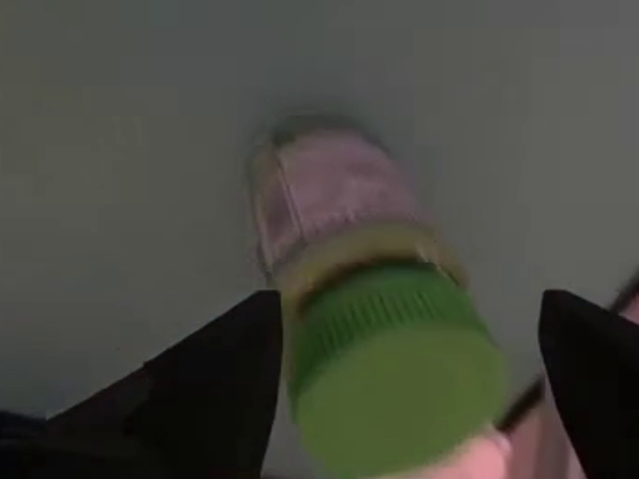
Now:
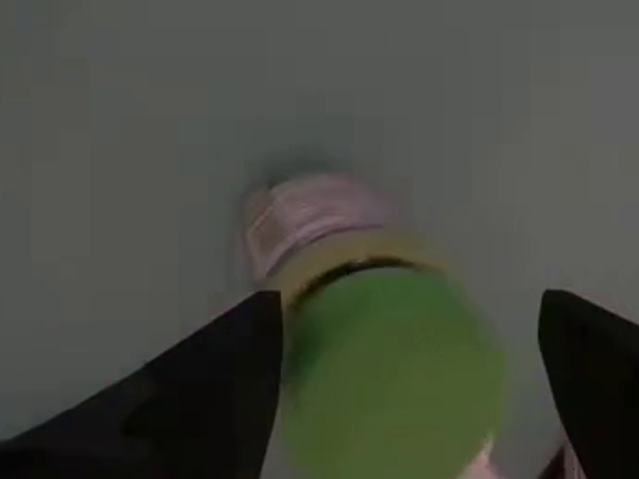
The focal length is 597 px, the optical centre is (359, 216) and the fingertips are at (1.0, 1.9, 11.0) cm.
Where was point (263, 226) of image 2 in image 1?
[270, 198]
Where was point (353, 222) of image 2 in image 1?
[365, 215]
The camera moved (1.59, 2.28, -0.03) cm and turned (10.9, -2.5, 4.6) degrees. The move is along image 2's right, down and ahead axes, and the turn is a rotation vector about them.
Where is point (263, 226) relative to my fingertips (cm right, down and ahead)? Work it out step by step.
Same point in image 1: (270, 198)
Lens distortion: small
Corrected for the turn = (270, 198) rotated by (-10.9, 2.5, -4.6) degrees = (299, 318)
Parallax in y = 318 - 226 = 92 px
Pixels from centre = 318 - 216 = 102 px
Depth = (focal length · move down - pixels from centre · move ahead) / parallax = (597 · 2.28 - 102 · (-0.03)) / 92 = (1361.16 - (-3.06)) / 92 = 1364.22 / 92 = 14.8 cm
Right of the camera = (x - centre x) · depth / focal length = (263 - 359) · 14.8 / 597 = -2.4 cm
Down from the camera = (y - centre y) · depth / focal length = (226 - 216) · 14.8 / 597 = 0.2 cm
Offset = (right, down, depth) - fingertips = (-2.4, 0.2, 14.8) - (1.0, 1.9, 11.0) = (-3.4, -1.7, 3.8) cm
Would the fingertips close on that exact spot? no
